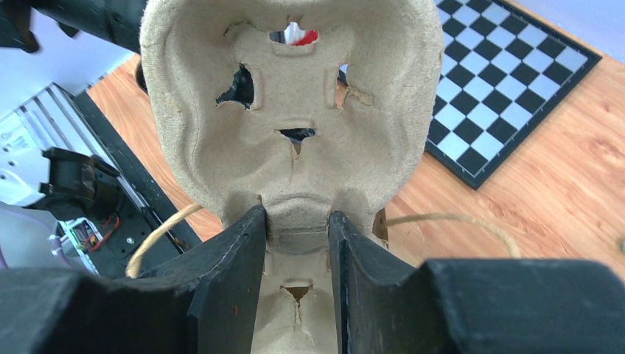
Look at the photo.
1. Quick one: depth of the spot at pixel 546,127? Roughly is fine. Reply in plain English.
The depth of the spot at pixel 546,127 is 20 inches.
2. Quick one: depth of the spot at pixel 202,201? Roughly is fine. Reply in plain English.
The depth of the spot at pixel 202,201 is 5 inches.
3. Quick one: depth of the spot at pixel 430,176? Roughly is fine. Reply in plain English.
The depth of the spot at pixel 430,176 is 20 inches.
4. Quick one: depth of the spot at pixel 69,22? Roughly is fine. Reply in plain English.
The depth of the spot at pixel 69,22 is 8 inches.
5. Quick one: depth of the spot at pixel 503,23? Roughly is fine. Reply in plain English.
The depth of the spot at pixel 503,23 is 22 inches.
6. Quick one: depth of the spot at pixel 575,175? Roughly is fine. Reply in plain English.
The depth of the spot at pixel 575,175 is 19 inches.
